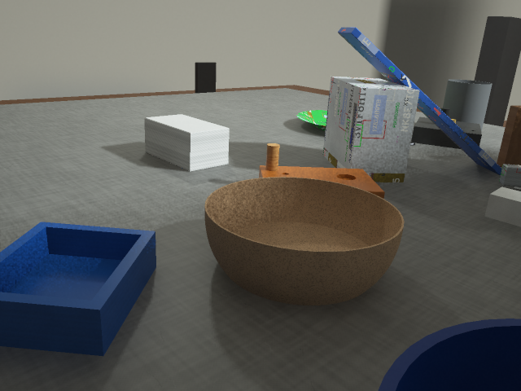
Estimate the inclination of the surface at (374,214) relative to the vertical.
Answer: ~8°.
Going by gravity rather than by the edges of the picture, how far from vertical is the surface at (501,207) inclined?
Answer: ~0°.
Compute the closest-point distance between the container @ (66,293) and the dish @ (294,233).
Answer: ~31 mm.
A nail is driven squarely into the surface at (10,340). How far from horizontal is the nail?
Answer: ~0°.
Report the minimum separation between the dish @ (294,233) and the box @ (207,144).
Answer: ~153 mm.
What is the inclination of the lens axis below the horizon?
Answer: ~20°.
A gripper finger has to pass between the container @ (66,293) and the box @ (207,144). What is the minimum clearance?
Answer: ~205 mm.
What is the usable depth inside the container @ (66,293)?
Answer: ~19 mm.
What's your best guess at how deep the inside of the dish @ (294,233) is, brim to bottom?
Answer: ~34 mm.
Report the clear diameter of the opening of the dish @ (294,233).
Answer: ~124 mm.
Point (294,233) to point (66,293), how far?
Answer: ~160 mm.
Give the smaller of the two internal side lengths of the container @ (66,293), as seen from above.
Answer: ~60 mm.
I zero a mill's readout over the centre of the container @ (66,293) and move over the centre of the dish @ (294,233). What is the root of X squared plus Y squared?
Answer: ~143 mm.
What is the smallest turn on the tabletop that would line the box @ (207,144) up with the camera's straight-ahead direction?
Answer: ~44°.
